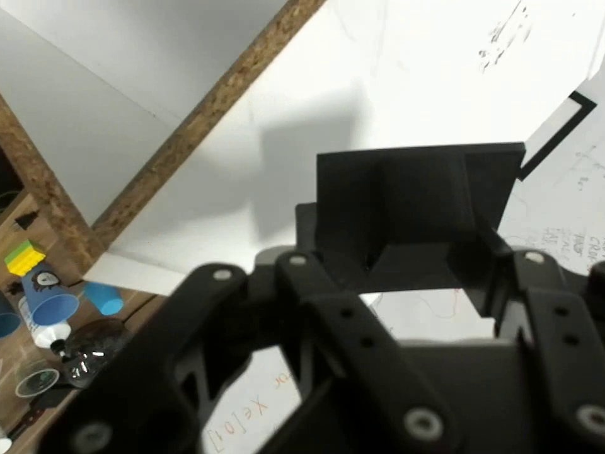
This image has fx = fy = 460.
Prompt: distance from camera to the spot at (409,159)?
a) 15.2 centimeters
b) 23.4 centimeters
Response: a

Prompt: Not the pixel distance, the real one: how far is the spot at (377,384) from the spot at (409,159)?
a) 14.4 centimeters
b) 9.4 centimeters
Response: b

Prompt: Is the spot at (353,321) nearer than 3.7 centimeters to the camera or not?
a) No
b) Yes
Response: a

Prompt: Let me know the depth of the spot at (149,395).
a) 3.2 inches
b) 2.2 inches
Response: a

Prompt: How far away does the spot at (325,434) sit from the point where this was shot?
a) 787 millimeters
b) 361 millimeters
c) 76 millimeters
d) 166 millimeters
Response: c

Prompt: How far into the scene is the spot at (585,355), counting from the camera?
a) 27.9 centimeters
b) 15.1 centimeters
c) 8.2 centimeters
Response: c

